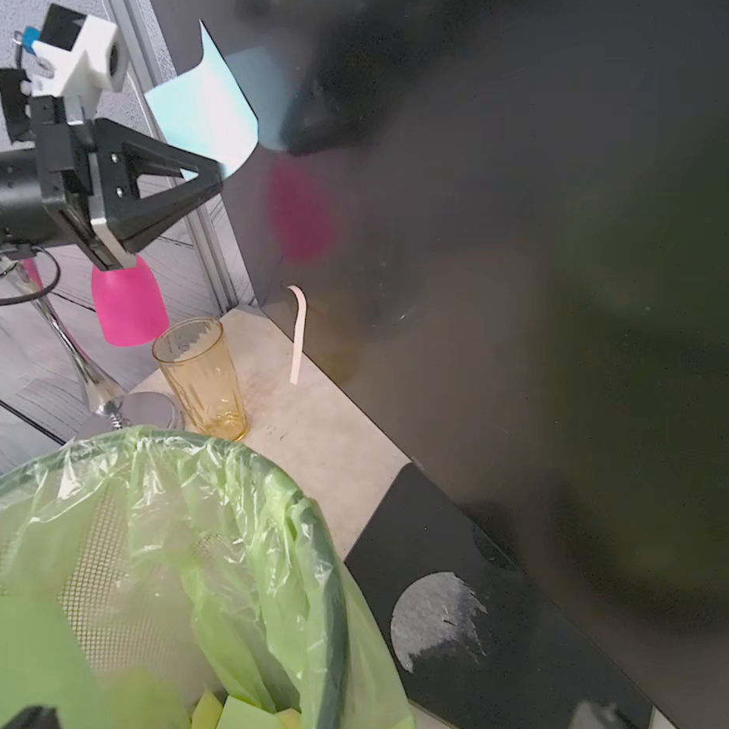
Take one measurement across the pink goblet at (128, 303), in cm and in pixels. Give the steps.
Actual size ≈ 7.5 cm
Endpoints: (97, 313), (161, 293)
Size in the image = √((161 − 97)² + (313 − 293)²) = 67 px
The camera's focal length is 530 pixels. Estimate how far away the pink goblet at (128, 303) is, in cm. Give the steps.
Distance from the camera = focal length × actual size / size in the image = 530 × 7.5 / 67 = 59.3 cm
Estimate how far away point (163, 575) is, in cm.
30.5
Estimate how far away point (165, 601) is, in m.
0.32
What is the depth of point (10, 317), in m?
0.66
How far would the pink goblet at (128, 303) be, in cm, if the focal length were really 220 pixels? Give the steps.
Distance from the camera = focal length × actual size / size in the image = 220 × 7.5 / 67 = 24.6 cm
